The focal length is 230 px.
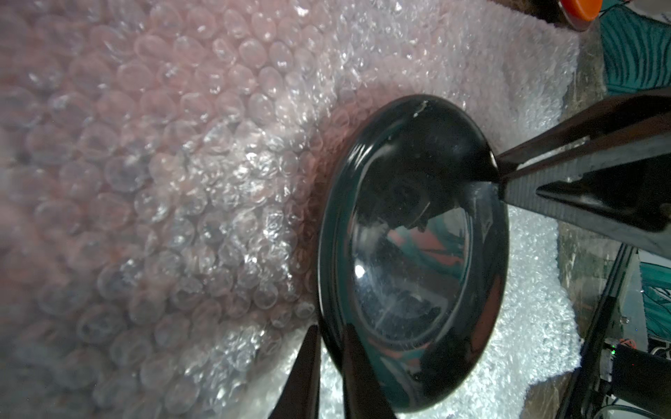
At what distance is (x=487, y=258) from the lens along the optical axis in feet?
0.512

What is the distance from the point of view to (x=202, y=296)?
0.087 m

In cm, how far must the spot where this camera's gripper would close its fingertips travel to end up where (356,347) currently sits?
1.9

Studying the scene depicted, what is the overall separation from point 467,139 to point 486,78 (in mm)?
86

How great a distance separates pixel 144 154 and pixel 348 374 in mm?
92

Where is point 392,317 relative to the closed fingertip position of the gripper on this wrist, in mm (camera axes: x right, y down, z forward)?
(32, 5, 26)

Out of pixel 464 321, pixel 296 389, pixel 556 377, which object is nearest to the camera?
pixel 296 389

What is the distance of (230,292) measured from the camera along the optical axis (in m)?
0.092

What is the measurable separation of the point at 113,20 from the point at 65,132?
3.7 cm

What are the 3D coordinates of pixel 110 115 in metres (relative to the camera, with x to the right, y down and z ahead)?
(-0.069, -0.026, 0.074)

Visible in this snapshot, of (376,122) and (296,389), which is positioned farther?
(376,122)

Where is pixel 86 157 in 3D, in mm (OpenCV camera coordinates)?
(-74, -13, 71)

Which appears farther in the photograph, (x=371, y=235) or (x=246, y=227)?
(x=371, y=235)

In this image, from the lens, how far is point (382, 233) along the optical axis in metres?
0.119

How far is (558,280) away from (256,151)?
34.2cm

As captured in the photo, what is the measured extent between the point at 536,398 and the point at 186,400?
1.040 feet

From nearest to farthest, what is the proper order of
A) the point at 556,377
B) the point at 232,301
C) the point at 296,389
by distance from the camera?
the point at 296,389
the point at 232,301
the point at 556,377

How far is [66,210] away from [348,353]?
0.095m

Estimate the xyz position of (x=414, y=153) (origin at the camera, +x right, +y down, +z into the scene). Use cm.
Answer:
(4.5, -2.4, 12.5)

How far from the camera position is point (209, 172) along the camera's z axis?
88 mm

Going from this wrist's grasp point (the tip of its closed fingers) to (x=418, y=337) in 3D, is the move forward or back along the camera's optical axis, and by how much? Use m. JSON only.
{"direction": "forward", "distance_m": 0.034}

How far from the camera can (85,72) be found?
71 millimetres

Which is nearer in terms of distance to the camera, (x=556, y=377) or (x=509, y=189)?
(x=509, y=189)

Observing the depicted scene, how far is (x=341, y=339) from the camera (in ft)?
0.313

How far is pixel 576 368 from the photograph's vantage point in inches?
11.33

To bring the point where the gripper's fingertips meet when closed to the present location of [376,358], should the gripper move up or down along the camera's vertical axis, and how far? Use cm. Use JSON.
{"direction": "down", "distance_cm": 1.9}

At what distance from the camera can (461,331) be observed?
14.4 cm
